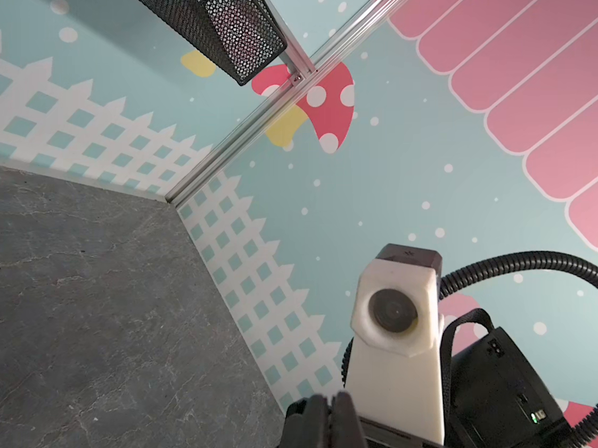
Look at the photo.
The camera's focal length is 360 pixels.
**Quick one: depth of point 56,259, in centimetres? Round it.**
I'd estimate 52 cm.

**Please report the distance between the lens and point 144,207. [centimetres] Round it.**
Its depth is about 75 cm.

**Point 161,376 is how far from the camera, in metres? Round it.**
It's roughly 0.54 m from the lens.

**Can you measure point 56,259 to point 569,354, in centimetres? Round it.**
Around 80 cm, point to point.

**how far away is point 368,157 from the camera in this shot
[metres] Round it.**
The camera is 0.74 m from point 368,157.

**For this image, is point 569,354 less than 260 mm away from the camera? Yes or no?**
No

